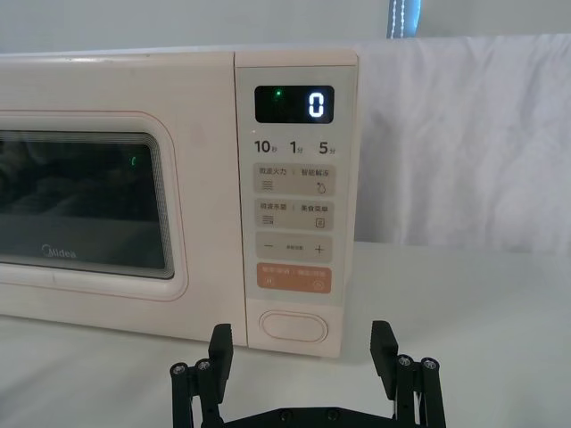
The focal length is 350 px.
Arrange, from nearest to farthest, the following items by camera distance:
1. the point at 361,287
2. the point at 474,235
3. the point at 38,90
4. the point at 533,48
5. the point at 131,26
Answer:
1. the point at 38,90
2. the point at 361,287
3. the point at 533,48
4. the point at 474,235
5. the point at 131,26

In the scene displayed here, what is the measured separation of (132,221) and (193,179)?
0.236 ft

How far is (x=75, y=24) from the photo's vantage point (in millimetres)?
870

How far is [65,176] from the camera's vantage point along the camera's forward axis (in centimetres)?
28.6

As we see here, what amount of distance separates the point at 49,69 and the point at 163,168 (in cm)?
10.2

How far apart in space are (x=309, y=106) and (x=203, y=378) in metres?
0.171

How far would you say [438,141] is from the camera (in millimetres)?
563

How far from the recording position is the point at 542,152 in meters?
0.536

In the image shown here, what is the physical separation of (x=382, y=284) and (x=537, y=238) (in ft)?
1.102

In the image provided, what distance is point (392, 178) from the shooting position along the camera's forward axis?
23.46 inches

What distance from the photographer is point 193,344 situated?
330 mm

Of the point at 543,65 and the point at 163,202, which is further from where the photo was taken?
the point at 543,65

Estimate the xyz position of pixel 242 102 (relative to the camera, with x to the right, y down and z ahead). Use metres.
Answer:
(-0.029, -0.076, 0.236)

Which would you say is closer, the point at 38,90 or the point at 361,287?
the point at 38,90

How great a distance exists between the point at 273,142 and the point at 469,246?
504mm

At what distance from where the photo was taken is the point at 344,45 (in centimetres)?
56.1

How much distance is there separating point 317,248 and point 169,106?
0.147m

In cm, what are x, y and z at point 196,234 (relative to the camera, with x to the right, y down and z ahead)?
(-7.0, 1.5, 27.9)

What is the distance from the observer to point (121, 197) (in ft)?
0.933

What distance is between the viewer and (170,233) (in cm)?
28.4

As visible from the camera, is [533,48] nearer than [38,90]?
No

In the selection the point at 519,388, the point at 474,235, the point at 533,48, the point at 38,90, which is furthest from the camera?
the point at 474,235

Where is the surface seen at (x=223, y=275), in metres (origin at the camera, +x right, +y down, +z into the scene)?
(-0.050, 0.049, 0.287)
